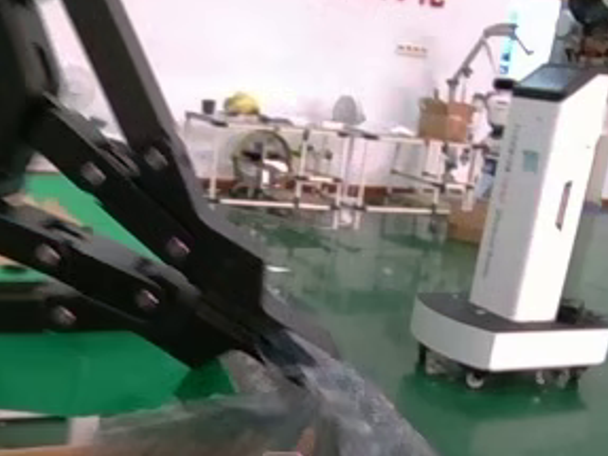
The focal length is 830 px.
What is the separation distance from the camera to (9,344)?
49.54 inches

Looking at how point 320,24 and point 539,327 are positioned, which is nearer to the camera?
point 539,327

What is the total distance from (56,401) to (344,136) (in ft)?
17.370

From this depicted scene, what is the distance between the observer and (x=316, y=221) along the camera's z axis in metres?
6.148

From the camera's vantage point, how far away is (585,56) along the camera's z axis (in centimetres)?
331.1

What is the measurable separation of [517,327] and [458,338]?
0.215 meters

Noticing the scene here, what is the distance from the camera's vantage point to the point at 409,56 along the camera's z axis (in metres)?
7.040

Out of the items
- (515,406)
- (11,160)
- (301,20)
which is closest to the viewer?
(11,160)

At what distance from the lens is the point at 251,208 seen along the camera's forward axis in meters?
6.252

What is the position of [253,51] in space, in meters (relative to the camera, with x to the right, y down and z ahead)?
(-0.402, -1.329, 6.546)

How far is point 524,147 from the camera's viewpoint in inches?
123.98

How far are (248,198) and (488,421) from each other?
366.2cm

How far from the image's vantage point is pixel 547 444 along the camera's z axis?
2769mm

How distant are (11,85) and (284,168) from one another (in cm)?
617.3

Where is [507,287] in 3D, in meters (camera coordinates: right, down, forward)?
(0.757, 0.229, 3.185)

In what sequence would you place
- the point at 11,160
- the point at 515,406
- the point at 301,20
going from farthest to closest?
the point at 301,20 > the point at 515,406 > the point at 11,160

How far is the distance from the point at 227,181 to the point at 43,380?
198.78 inches

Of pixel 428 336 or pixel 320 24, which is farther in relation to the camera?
pixel 320 24

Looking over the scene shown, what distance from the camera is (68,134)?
205 millimetres

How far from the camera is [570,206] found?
3.204 m

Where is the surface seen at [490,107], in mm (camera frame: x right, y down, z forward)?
(1419, -909, 6687)

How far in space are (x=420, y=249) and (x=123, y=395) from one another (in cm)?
427.9
